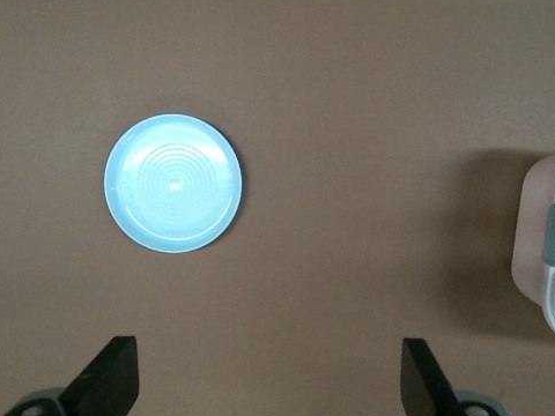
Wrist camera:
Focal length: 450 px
What does the light blue plate measure across? Roughly is fine. Spell it out.
One hundred eighty-five millimetres

